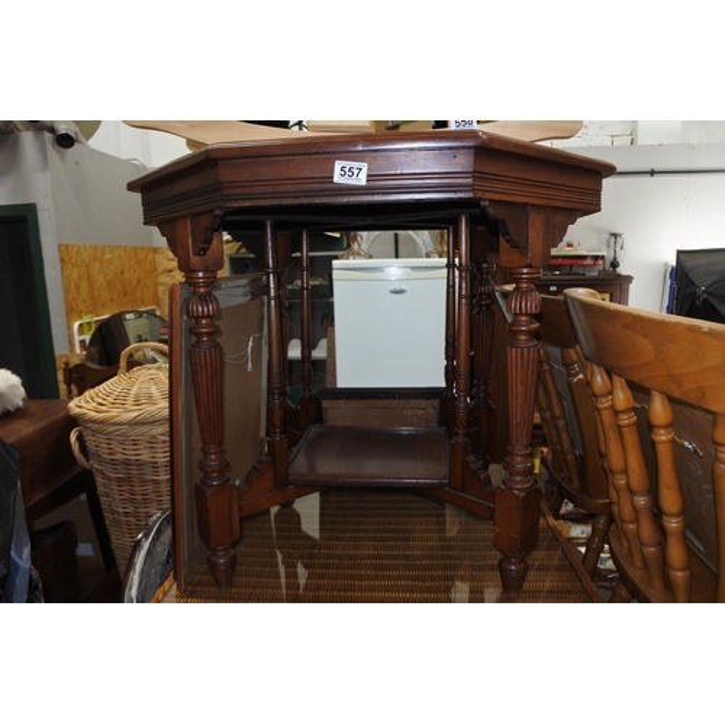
Need depth of the fluted column leg at <519, 435> from the camera. Use a full sentence.

The estimated depth of the fluted column leg at <519, 435> from the camera is 1.24 meters.

Please tell me the depth of the basket lid as seen from the camera. Use a full sentence.

In camera coordinates, the basket lid has a depth of 1.66 meters.

Figure out the length of the turned wooden table leg at <209, 386>. Use a full sentence.

Tip to tip, the turned wooden table leg at <209, 386> measures about 0.66 meters.

The wicker laundry basket length? Use a full sentence.

In real life, the wicker laundry basket is about 0.52 meters long.

